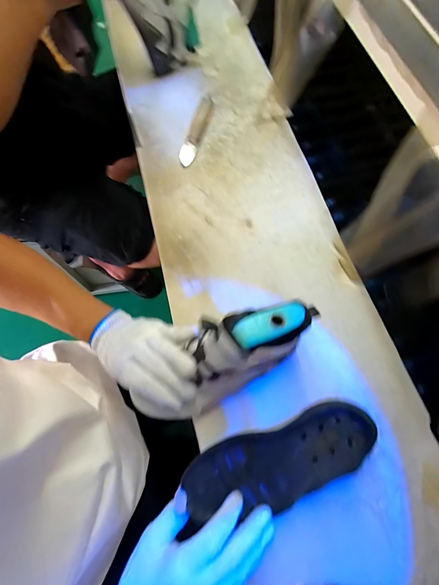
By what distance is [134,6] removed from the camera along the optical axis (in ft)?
1.602

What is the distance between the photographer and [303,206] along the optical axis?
0.495 metres

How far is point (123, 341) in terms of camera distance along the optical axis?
36.9 cm

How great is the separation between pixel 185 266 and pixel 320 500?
14.37 inches

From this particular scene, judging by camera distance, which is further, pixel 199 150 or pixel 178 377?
pixel 199 150

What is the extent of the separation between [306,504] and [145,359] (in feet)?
0.877

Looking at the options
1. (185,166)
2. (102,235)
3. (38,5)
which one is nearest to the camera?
(38,5)

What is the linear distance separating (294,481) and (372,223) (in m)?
0.343

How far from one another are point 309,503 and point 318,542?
0.037m

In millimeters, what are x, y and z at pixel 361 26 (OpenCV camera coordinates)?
(167, -312, 335)

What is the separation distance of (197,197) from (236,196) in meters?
0.068

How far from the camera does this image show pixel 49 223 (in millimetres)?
613

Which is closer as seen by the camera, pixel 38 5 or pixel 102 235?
pixel 38 5

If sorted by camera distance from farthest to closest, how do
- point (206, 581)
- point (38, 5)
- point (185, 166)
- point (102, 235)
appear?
point (102, 235)
point (185, 166)
point (38, 5)
point (206, 581)

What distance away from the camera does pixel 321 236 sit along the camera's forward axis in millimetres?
469

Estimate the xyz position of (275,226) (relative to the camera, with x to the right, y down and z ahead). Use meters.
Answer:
(0.095, -0.112, 0.481)

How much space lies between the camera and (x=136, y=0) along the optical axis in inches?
18.51

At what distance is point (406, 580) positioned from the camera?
0.319m

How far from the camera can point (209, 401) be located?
36.0 cm

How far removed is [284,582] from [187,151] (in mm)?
634

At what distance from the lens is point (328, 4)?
373 millimetres

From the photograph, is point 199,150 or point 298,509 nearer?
point 298,509

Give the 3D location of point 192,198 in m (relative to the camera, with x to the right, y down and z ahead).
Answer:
(-0.048, -0.164, 0.497)
